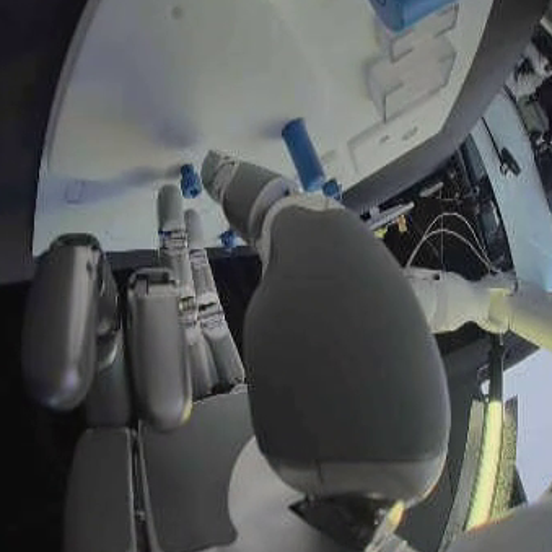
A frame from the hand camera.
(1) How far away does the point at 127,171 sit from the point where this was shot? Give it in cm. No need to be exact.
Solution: 11
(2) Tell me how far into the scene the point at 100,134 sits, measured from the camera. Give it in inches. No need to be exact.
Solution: 3
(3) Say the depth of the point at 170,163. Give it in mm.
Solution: 129
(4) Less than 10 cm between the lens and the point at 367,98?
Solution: No.
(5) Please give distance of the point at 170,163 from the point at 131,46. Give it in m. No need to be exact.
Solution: 0.08
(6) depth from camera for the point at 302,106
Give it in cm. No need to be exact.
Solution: 14
